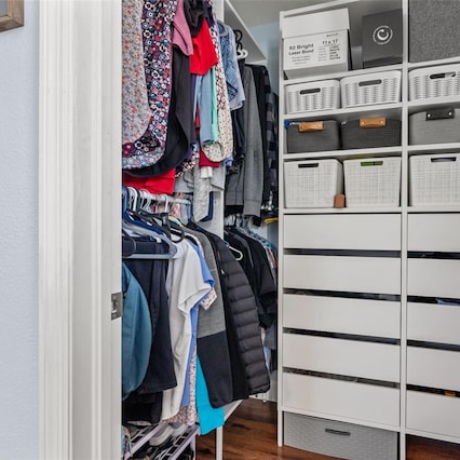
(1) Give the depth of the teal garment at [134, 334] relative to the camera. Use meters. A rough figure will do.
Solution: 1.29 m
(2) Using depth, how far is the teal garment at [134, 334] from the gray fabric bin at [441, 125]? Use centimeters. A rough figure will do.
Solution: 146 cm
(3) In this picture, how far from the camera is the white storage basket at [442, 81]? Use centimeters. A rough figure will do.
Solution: 183 cm
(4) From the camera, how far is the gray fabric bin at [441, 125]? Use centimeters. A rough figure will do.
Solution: 183 cm
